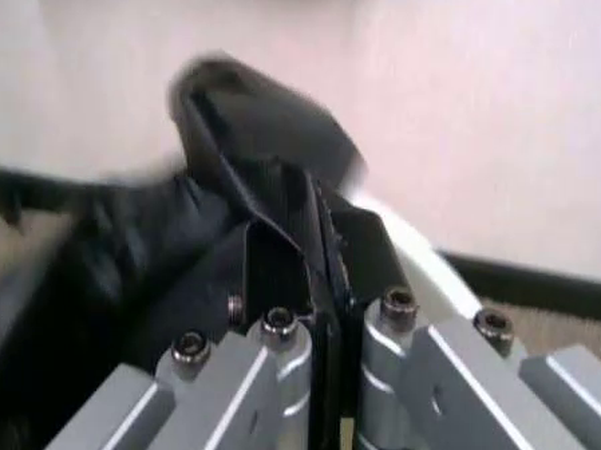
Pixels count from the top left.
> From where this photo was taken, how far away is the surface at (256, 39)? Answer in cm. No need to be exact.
~41 cm.
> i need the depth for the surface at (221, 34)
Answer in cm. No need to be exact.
~40 cm.
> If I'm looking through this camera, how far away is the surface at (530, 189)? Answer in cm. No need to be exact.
~49 cm.
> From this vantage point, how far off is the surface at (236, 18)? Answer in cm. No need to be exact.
~39 cm.
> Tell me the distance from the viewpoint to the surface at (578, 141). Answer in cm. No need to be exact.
~45 cm.
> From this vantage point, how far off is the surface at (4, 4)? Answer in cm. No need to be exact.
~40 cm.
